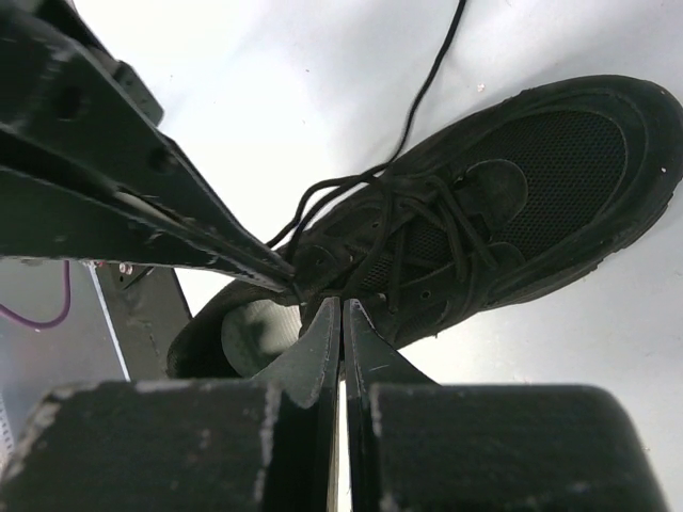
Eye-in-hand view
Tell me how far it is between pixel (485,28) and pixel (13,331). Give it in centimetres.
Roughly 71.4 centimetres.
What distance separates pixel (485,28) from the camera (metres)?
Roughly 0.239 metres.
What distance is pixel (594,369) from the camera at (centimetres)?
Roughly 22.0 centimetres.
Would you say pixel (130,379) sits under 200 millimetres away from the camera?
No.
